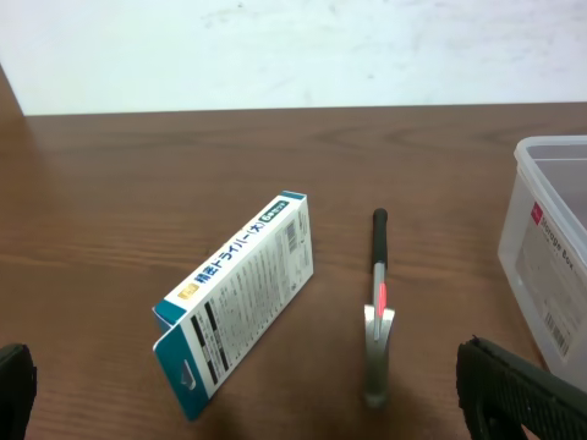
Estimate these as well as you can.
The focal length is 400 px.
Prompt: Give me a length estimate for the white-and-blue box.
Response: 14.6cm

